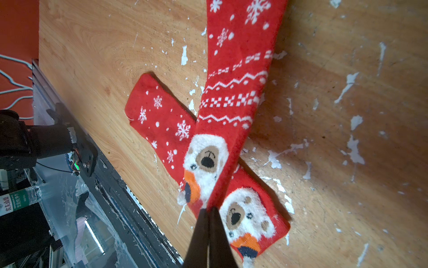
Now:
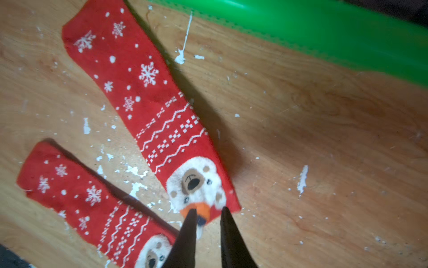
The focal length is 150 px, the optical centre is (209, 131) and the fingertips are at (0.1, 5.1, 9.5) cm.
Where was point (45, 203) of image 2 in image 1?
[142, 132]
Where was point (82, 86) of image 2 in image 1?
[186, 10]
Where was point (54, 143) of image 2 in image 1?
[154, 76]
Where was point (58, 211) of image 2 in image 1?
[151, 141]
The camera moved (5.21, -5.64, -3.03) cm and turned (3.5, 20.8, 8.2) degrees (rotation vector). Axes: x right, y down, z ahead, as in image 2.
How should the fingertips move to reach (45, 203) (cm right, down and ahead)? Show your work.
Same point in image 1: (142, 132)
Lens distortion: small, but non-square pixels can throw off triangulation
Depth by eye ~ 20.1 cm
Right of the camera ~ -22.0 cm
Down from the camera ~ 9.0 cm
From the fingertips = (right, down, depth) - fingertips = (-22.0, 9.0, 20.1) - (0.1, 5.1, 9.5) = (-22.1, 3.9, 10.6) cm
Between the fingers? no
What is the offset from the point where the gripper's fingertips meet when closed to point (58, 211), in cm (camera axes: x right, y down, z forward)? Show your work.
Same point in image 1: (151, 141)
Lens distortion: small, but non-square pixels can throw off triangulation
Depth by eye ~ 19.5 cm
Right of the camera ~ -19.6 cm
Down from the camera ~ 9.8 cm
From the fingertips = (right, down, depth) - fingertips = (-19.6, 9.8, 19.5) - (0.1, 5.1, 9.5) = (-19.7, 4.7, 10.0) cm
Between the fingers? no
